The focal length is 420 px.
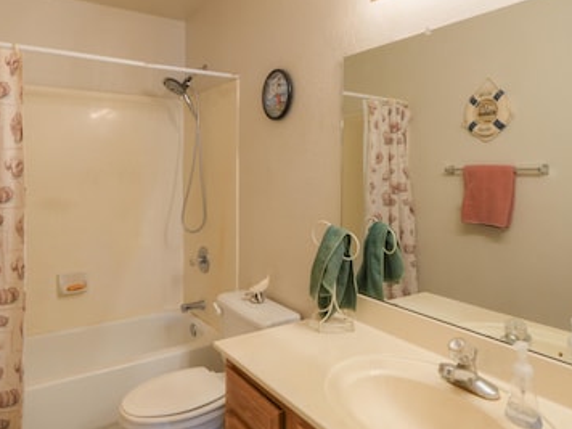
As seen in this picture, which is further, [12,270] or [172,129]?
[172,129]

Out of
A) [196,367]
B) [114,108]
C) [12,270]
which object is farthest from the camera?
[114,108]

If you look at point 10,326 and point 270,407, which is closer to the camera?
point 270,407

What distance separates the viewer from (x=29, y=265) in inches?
96.2

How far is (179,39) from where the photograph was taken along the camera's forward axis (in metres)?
2.83

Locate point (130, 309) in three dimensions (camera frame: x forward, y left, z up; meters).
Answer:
(2.79, 1.01, -0.60)

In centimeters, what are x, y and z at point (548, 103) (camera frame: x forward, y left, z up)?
(107, -67, 29)

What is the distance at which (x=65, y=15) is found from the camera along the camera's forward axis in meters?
2.43

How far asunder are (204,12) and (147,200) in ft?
4.20

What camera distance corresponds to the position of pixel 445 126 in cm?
129

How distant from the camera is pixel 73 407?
80.8 inches

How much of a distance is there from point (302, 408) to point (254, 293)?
0.95m

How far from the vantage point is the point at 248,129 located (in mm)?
2214

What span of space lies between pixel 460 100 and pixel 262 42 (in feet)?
3.72

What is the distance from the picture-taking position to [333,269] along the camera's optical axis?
1.53 metres

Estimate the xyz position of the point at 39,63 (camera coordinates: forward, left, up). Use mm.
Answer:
(2389, 1451, 895)

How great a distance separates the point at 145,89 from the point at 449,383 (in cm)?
244

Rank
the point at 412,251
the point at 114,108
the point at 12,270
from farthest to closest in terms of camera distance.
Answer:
the point at 114,108 → the point at 12,270 → the point at 412,251

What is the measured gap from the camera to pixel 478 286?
1262mm

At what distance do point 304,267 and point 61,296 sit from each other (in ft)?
5.25

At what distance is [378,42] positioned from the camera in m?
1.47

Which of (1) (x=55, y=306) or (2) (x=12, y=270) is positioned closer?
(2) (x=12, y=270)

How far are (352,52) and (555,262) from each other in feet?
3.21
